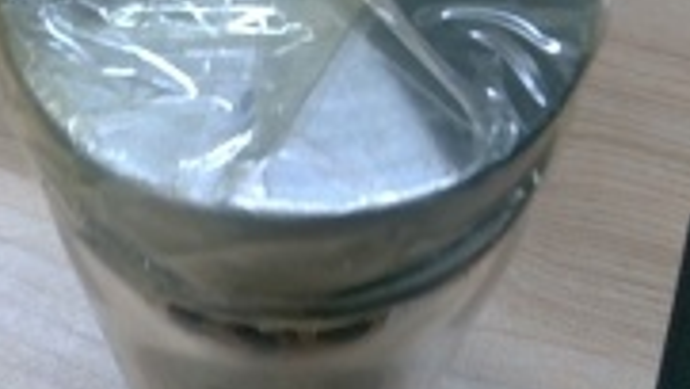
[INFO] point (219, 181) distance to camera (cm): 5.8
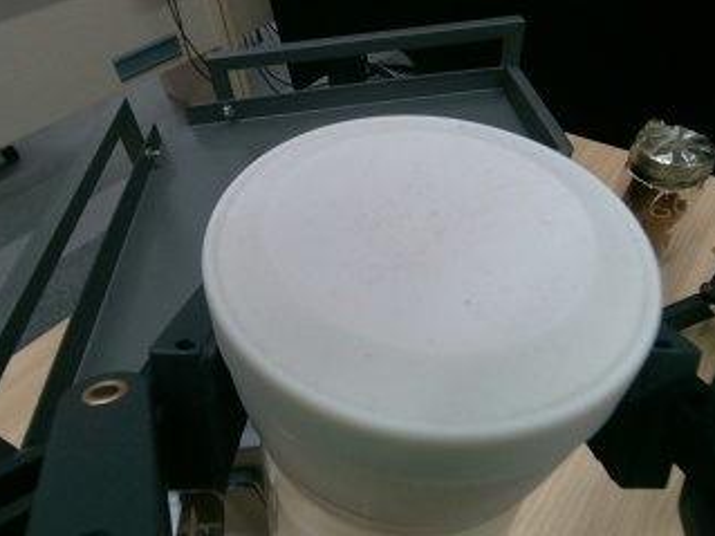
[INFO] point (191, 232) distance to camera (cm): 31.0
